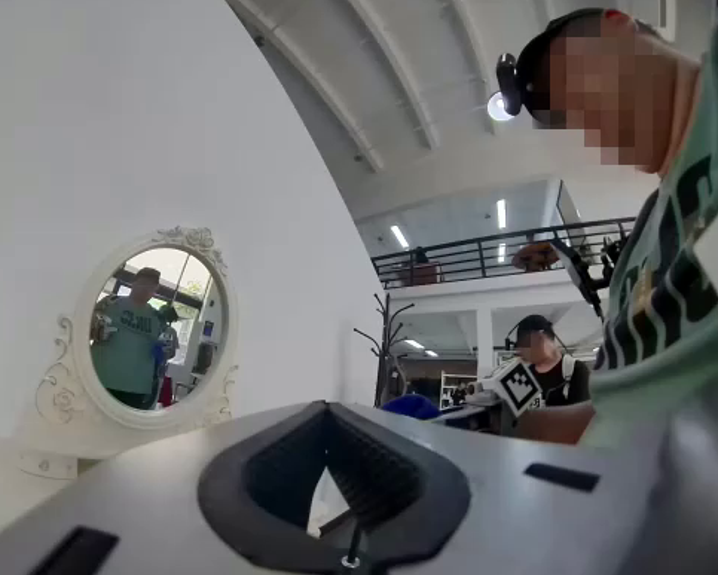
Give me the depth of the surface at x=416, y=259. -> 14.8 feet
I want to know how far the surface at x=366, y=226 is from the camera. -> 19.5 feet
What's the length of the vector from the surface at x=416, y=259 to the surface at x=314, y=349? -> 12.2 feet
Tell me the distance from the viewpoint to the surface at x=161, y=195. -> 1.9 feet
